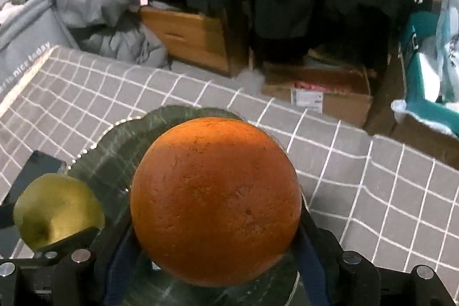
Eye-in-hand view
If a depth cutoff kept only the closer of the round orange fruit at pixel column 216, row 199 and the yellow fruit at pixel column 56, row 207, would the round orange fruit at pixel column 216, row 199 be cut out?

no

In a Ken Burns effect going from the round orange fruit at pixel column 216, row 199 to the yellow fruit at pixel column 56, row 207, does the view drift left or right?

left

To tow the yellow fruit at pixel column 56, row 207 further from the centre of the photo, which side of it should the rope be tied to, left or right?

left

